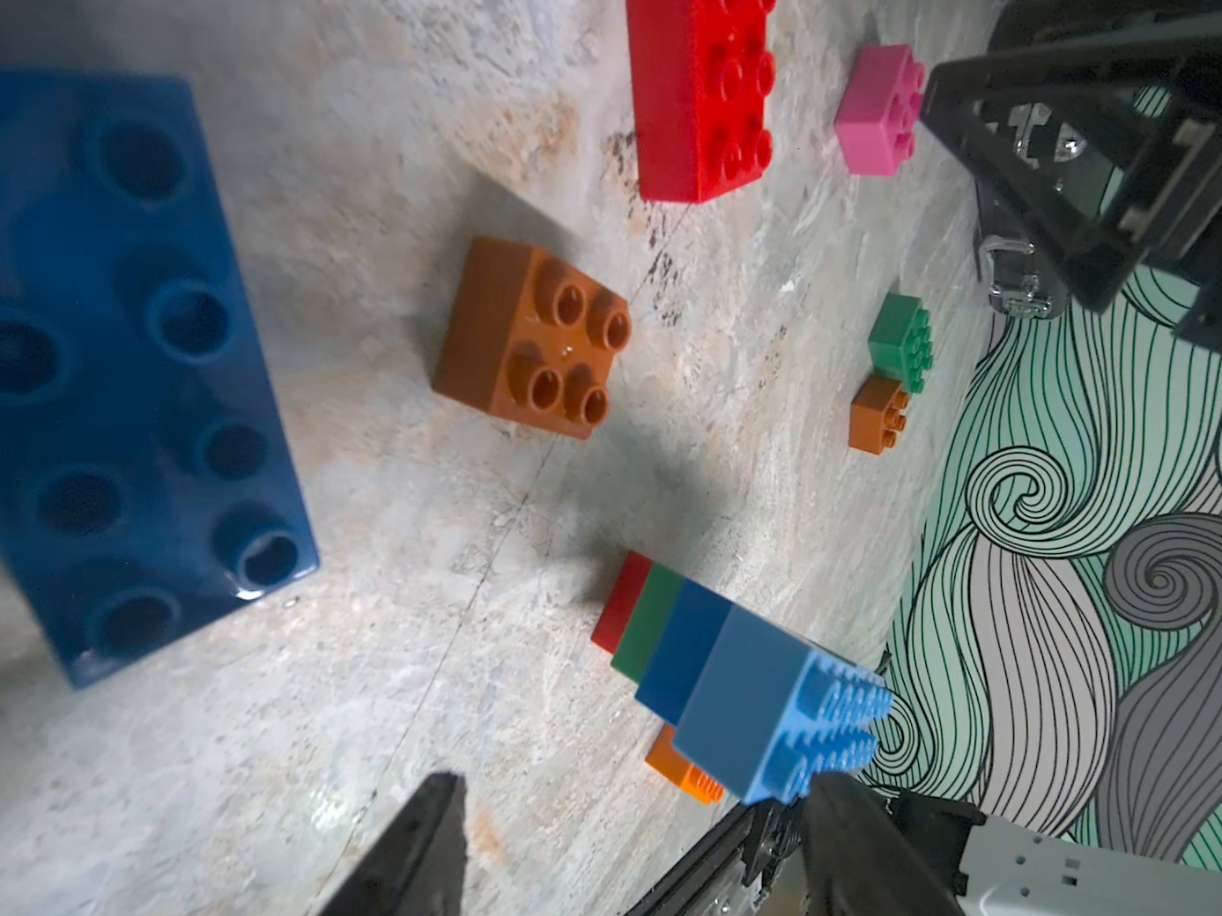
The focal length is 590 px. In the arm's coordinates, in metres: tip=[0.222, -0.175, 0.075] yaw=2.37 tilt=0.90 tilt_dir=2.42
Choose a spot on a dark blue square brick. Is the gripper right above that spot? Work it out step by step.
Dark blue square brick: at (15, 206)
Where the gripper would land: (396, 610)
Offset right in the picture ≈ -0.040 m
Offset up in the picture ≈ 0.083 m
Picture right, in the arm's axes = (cos(yaw), sin(yaw)) = (cos(2.37), sin(2.37)) = (-0.717, 0.697)
Picture up, in the arm's axes = (-sin(yaw), cos(yaw)) = (-0.697, -0.717)
Move = offset right × picture right + offset up × picture up = -0.040 × (-0.717, 0.697) + 0.083 × (-0.697, -0.717) = (-0.029, -0.087) m
Target = tip + move = (0.222, -0.175) + (-0.029, -0.087) = (0.193, -0.262) m
Length of the move = √((-0.029)² + (-0.087)²) = 0.092 m
Lined up (within 0.02 m)? 0.092 ≥ 0.02, so no
